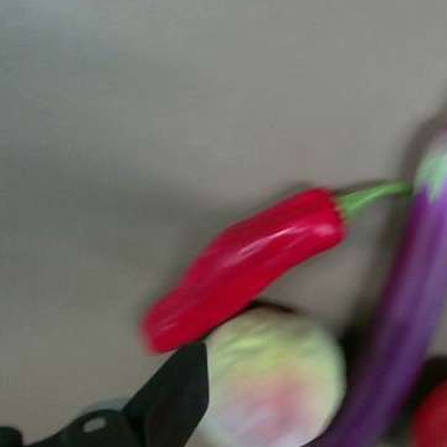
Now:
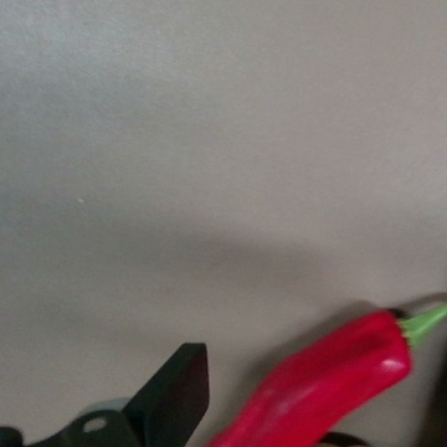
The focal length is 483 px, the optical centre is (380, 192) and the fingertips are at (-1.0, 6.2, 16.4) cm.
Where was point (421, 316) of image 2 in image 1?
[355, 194]
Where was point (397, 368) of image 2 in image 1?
[331, 234]
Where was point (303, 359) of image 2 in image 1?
[245, 225]
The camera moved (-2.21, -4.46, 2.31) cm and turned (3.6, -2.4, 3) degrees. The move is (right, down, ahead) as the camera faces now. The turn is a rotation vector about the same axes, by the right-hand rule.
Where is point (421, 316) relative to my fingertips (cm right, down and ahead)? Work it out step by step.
In image 1: (355, 194)
Lens distortion: small
With the camera's turn undone = (355, 194) rotated by (-3.6, 2.4, -3) degrees = (376, 225)
Shift in y = 225 - 316 = -91 px
Pixels from centre = 225 - 192 = 33 px
Depth = (focal length * move down - pixels from centre * move ahead) / shift = (483 * (-4.46) - 33 * 2.31) / (-91) = (-2154.18 - 76.23) / (-91) = -2230.41 / (-91) = 24.5 cm
Right of the camera = (x - centre x) * depth / focal length = (421 - 380) * 24.5 / 483 = 2.1 cm
Down from the camera = (y - centre y) * depth / focal length = (316 - 192) * 24.5 / 483 = 6.3 cm
From the fingertips = (right, down, depth) - fingertips = (2.1, 6.3, 24.5) - (-1.0, 6.2, 16.4) = (3.1, 0.1, 8.1) cm
Between the fingers? no
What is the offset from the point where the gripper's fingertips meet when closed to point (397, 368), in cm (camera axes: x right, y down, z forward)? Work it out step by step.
In image 1: (331, 234)
Lens distortion: small
With the camera's turn undone = (331, 234) rotated by (-3.6, 2.4, -3) degrees = (354, 267)
Shift in y = 267 - 368 = -101 px
Pixels from centre = 267 - 192 = 75 px
Depth = (focal length * move down - pixels from centre * move ahead) / shift = (483 * (-4.46) - 75 * 2.31) / (-101) = (-2154.18 - 173.25) / (-101) = -2327.43 / (-101) = 23.0 cm
Right of the camera = (x - centre x) * depth / focal length = (397 - 380) * 23.0 / 483 = 0.8 cm
Down from the camera = (y - centre y) * depth / focal length = (368 - 192) * 23.0 / 483 = 8.4 cm
From the fingertips = (right, down, depth) - fingertips = (0.8, 8.4, 23.0) - (-1.0, 6.2, 16.4) = (1.8, 2.2, 6.6) cm
Between the fingers? no
